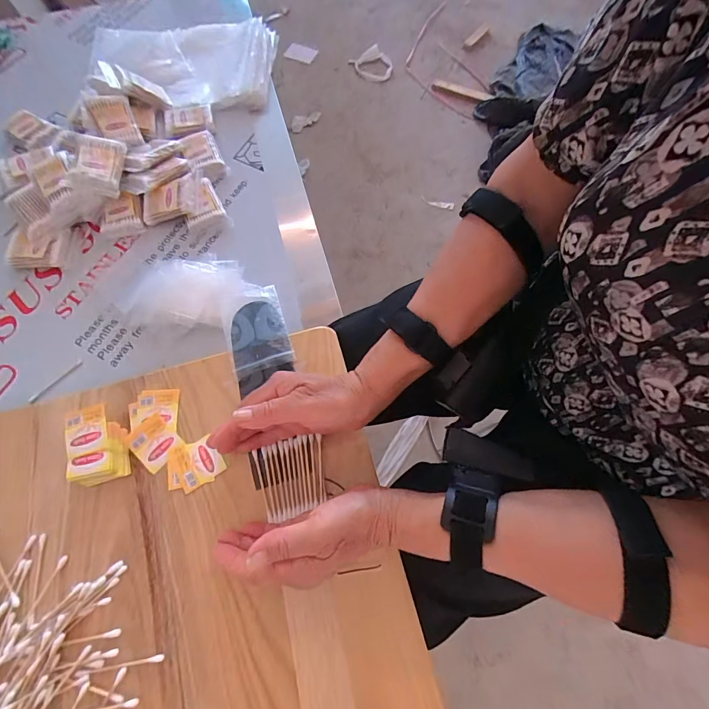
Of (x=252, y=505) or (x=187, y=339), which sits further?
(x=187, y=339)

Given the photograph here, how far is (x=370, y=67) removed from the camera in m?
1.27

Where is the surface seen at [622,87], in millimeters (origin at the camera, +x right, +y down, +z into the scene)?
(135, -134, 180)

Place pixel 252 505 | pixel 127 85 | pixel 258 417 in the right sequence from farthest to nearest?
1. pixel 127 85
2. pixel 252 505
3. pixel 258 417

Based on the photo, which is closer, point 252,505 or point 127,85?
point 252,505

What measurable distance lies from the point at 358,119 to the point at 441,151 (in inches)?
12.38

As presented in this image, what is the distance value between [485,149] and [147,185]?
1.02m

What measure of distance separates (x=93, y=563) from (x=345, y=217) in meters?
0.97

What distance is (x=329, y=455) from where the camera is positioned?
0.36 meters

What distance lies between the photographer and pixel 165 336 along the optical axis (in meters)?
0.46

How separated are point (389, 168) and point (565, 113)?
1.05 m

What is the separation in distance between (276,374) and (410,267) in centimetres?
81.1

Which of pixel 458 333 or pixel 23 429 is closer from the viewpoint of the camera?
pixel 458 333

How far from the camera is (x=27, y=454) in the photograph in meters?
0.36

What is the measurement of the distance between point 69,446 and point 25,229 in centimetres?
33.5

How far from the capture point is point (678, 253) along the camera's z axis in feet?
0.54

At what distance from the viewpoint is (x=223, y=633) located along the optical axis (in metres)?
0.31

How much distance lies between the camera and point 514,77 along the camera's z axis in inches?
46.94

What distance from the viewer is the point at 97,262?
0.50 meters

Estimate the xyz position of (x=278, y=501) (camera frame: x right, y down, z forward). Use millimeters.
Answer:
(-70, 135, 347)

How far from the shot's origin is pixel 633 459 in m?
0.29

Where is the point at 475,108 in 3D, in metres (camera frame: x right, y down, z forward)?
(0.396, -0.810, 1.176)

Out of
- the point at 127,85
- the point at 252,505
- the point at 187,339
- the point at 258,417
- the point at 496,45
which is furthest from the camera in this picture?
the point at 496,45
